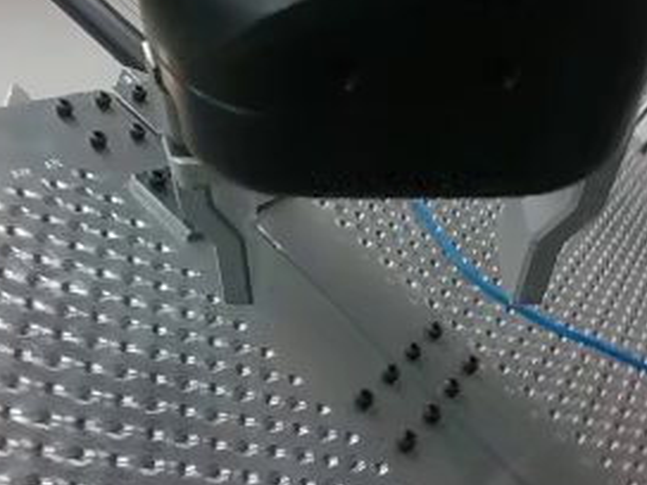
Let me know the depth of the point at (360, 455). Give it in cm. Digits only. 34.7
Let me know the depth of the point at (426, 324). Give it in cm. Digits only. 44.8
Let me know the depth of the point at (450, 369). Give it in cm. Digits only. 42.7
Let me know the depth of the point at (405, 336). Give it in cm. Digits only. 42.9
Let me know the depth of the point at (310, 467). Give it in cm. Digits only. 32.8
